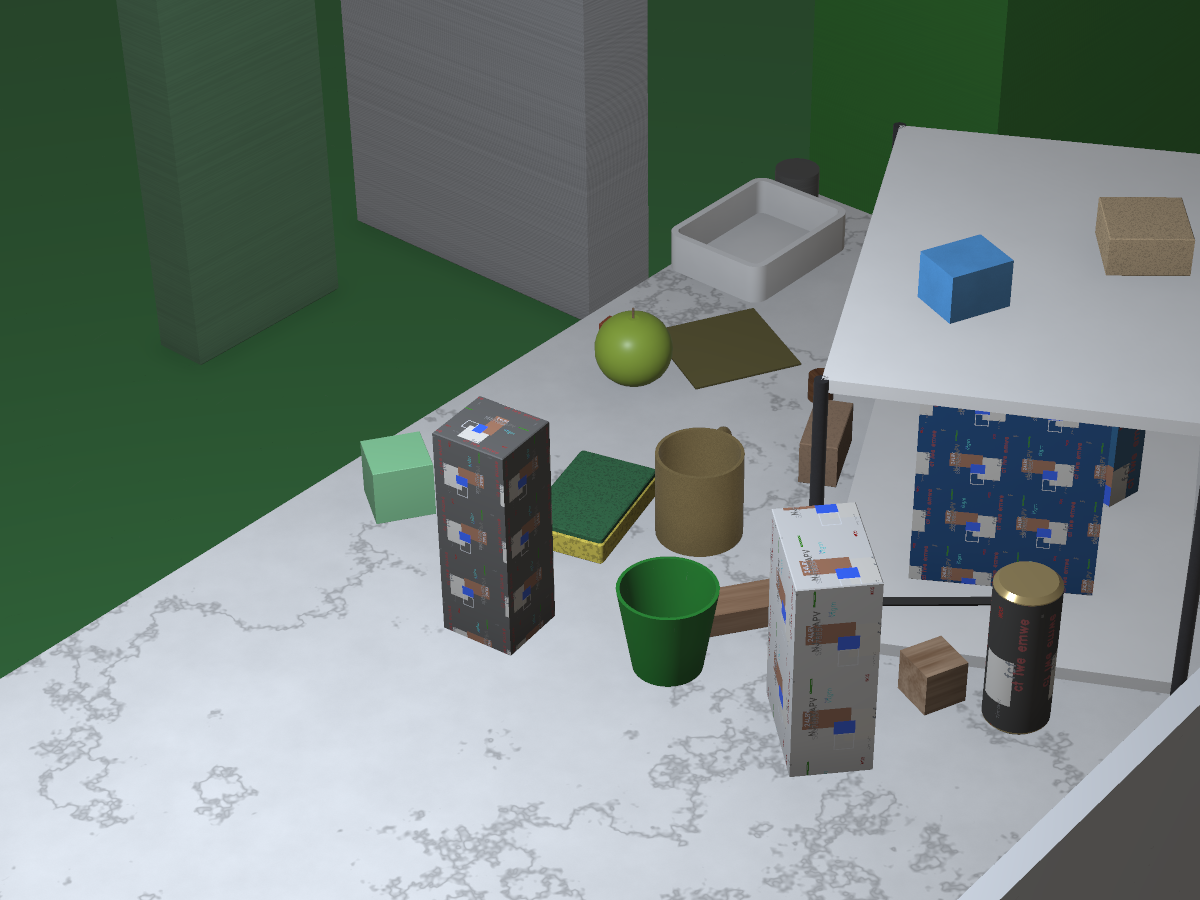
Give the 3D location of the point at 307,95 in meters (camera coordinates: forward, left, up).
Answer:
(3.575, 0.402, 0.488)

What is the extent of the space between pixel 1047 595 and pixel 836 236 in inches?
29.39

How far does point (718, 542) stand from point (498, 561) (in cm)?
23.5

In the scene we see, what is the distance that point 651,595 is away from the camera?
6.836 feet

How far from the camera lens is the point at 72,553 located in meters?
3.26

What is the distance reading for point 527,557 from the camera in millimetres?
2067

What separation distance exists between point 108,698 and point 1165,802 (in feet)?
2.72

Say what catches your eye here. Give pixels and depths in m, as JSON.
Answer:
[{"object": "tray", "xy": [758, 239], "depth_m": 2.634}, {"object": "pencil", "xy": [936, 601], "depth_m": 2.119}]

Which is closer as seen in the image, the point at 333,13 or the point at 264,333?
the point at 264,333

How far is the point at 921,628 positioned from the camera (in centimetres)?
209.9

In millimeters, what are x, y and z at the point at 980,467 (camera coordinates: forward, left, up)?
(2078, -304, -14)

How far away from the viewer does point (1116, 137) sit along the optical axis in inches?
141.87

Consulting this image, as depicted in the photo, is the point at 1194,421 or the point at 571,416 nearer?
the point at 1194,421

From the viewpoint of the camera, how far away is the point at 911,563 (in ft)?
7.03

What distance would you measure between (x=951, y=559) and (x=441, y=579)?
0.42m

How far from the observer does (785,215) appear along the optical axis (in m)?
2.66

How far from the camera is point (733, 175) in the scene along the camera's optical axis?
4.04 meters

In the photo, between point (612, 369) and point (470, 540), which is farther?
point (612, 369)
